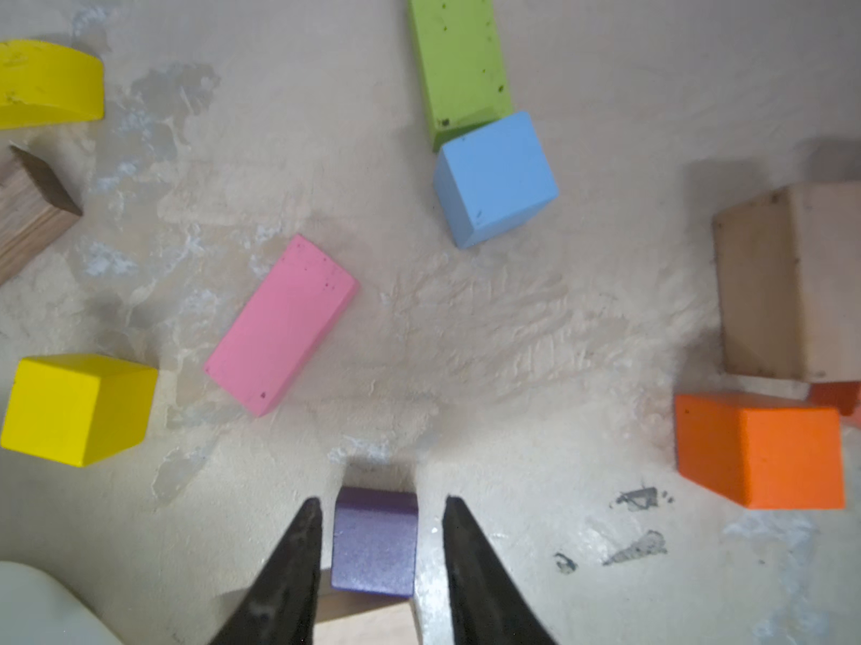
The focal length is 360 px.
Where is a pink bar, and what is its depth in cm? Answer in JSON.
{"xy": [295, 307], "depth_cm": 13.7}
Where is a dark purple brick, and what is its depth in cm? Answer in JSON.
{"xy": [377, 516], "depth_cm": 13.1}
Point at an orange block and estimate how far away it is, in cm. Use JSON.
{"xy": [757, 446], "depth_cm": 11.4}
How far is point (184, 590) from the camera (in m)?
0.149
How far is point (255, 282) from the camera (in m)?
0.154
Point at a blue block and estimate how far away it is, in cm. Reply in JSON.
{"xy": [492, 178], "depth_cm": 12.1}
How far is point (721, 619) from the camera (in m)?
0.139
